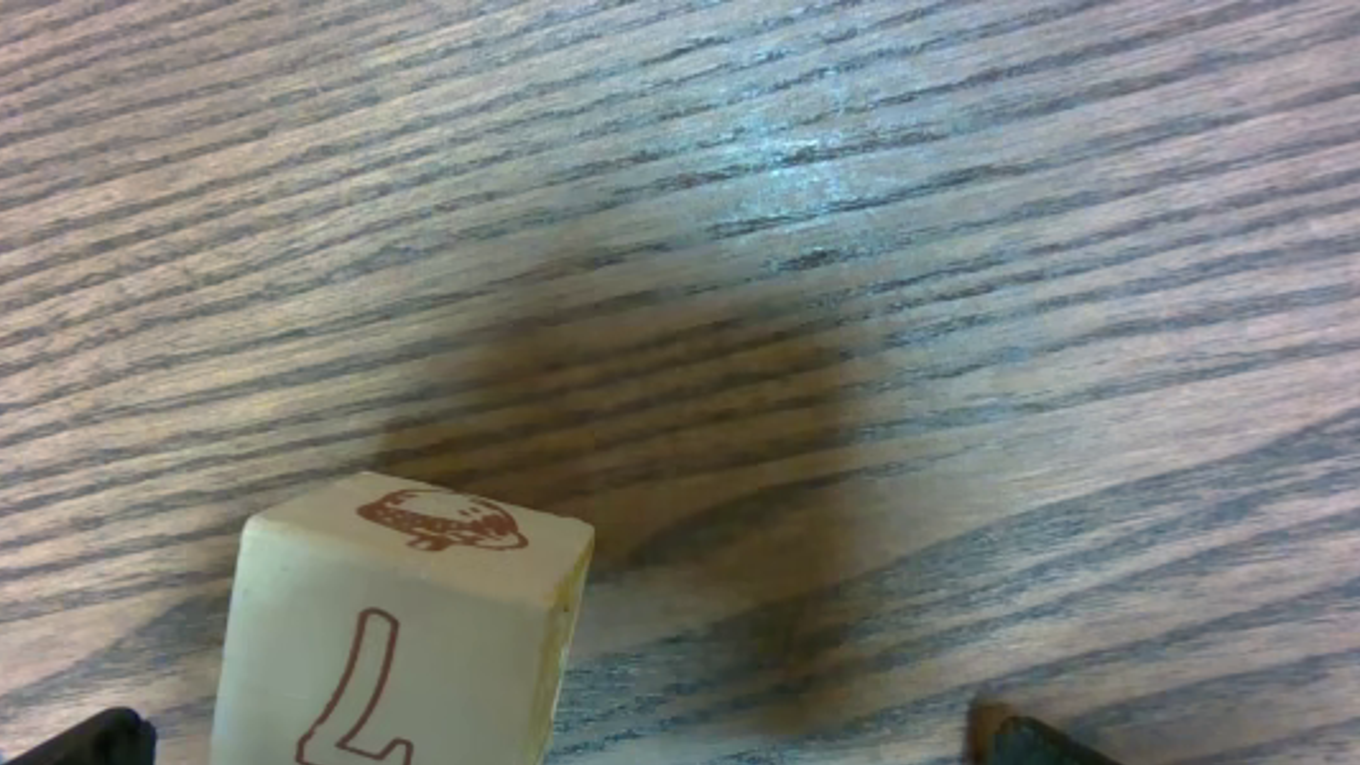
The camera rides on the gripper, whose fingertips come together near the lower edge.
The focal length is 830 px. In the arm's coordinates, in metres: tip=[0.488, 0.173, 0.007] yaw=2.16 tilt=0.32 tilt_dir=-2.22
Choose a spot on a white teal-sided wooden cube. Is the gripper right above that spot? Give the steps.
White teal-sided wooden cube: at (409, 582)
Going straight down, the gripper lands at: (596, 715)
Offset right in the image ≈ -0.014 m
Offset up in the image ≈ 0.025 m
Image right, in the arm's axes = (cos(yaw), sin(yaw)) = (cos(2.16), sin(2.16)) = (-0.556, 0.831)
Image up, in the arm's axes = (-sin(yaw), cos(yaw)) = (-0.831, -0.556)
Move = offset right × image right + offset up × image up = -0.014 × (-0.556, 0.831) + 0.025 × (-0.831, -0.556) = (-0.013, -0.026) m
Goal = tip + move = (0.488, 0.173) + (-0.013, -0.026) = (0.475, 0.147) m
Distance to move = √((-0.013)² + (-0.026)²) = 0.029 m
Lined up (within 0.02 m)? 0.029 ≥ 0.02, so no
